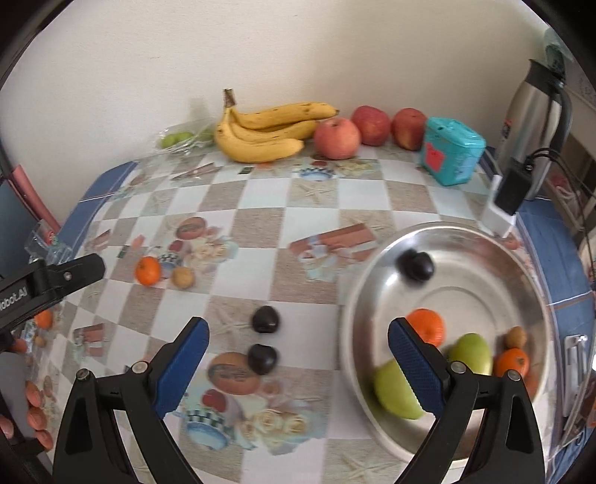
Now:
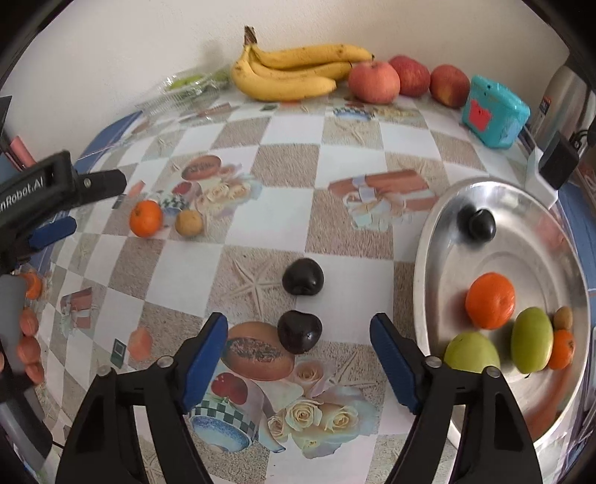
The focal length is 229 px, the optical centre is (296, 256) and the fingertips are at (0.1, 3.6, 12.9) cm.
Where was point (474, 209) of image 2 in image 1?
[412, 254]
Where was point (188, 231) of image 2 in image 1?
[182, 283]
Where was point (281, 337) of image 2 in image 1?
[250, 363]
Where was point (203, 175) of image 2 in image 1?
[193, 235]
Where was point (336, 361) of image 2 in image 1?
[291, 381]
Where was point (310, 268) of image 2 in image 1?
[269, 313]
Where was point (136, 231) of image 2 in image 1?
[141, 280]
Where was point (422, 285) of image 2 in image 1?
[349, 324]
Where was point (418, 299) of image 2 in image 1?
[346, 335]
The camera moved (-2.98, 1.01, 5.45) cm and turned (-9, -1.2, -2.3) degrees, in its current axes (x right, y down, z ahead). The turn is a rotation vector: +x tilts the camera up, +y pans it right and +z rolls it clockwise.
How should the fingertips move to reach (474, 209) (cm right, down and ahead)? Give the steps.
Match in image 1: (412, 254)
Lens distortion: too large to triangulate
Depth by eye ≈ 15.0 cm
Right of the camera ≈ 15.2 cm
Down from the camera ≈ -4.0 cm
Offset = (right, down, depth) - fingertips = (15.2, -4.0, 15.0) - (0.1, 3.6, 12.9) = (15.1, -7.6, 2.1) cm
Between the fingers? no
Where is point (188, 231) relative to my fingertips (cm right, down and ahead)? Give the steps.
Match in image 1: (182, 283)
Lens distortion: too large to triangulate
Depth by eye ≈ 17.5 cm
Right of the camera ≈ -9.1 cm
Down from the camera ≈ -2.1 cm
Offset = (right, down, depth) - fingertips = (-9.1, -2.1, 17.5) - (0.1, 3.6, 12.9) = (-9.2, -5.7, 4.6) cm
Between the fingers? no
